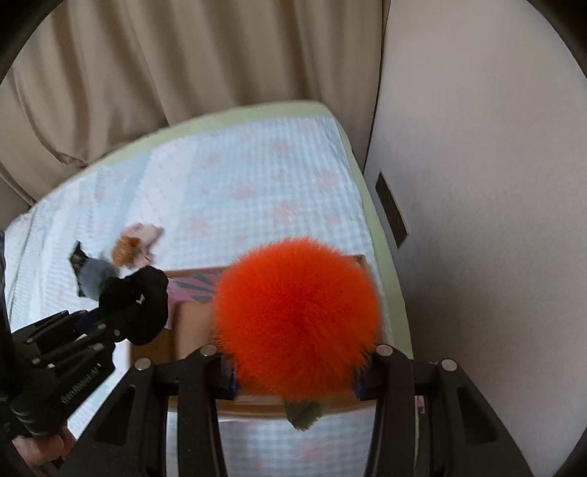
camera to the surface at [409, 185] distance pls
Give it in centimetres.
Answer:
49.4 cm
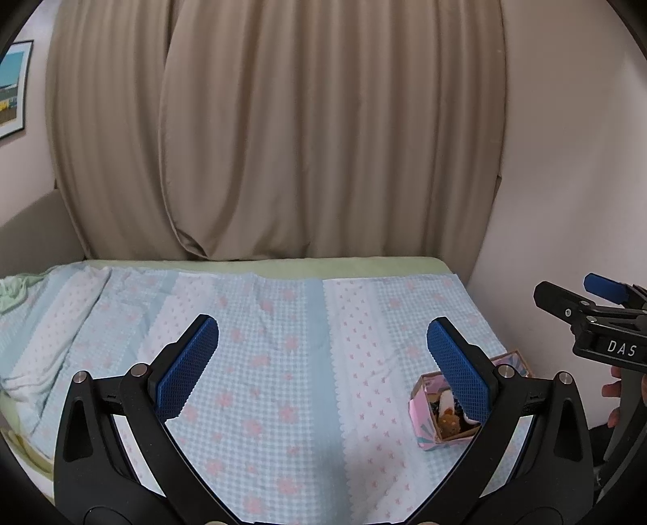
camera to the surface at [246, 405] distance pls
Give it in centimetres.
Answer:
50.7 cm
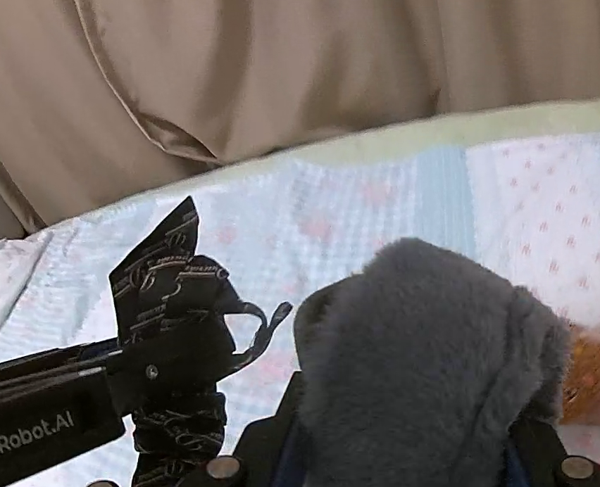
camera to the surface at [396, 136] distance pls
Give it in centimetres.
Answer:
62.6 cm
